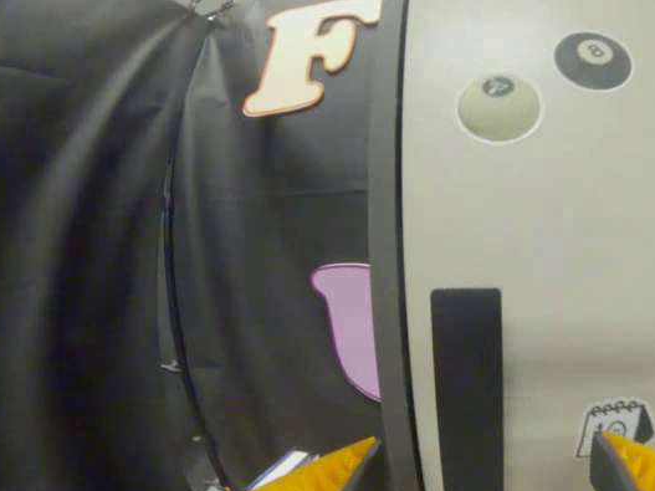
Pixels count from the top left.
How far is the black eight-ball sticker @ [593, 60] from me, looking through this camera? Say it as you would aloud.
sixteen centimetres
distance camera the black vertical rectangular handle strip @ [467, 404]
Say it as you would aloud.
seventeen centimetres
Depth estimate for the pale cream ball sticker @ [500, 108], please. Say it as you would aloud.
eighteen centimetres
